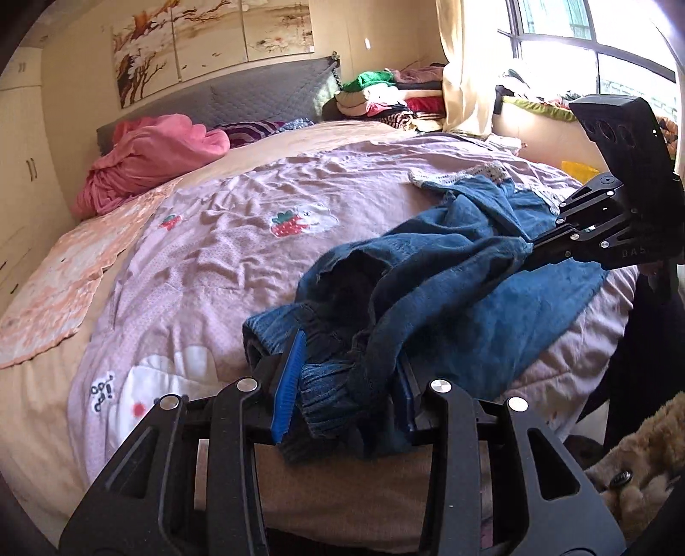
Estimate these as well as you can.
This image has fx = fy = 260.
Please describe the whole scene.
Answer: This is a bedroom with a large bed covered in pale and pinkish bedding, and a blue garment is spread out near the front edge. Black gripper jaws reach in from the bottom of the view, and another black gripper device is at the right. Behind the bed are a grey headboard, wall art, a stack of folded cloth and a bright window.
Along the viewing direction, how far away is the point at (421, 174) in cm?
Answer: 45.7
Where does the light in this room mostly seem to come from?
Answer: Bright daylight comes in through the window at the upper right, which looks washed out.
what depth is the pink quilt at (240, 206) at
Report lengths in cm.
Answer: 43.8
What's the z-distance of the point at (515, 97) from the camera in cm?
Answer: 131.9
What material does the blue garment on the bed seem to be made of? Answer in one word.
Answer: Denim
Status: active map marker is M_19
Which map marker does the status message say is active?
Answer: The active map marker is M_19.
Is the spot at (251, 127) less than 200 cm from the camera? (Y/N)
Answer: Y
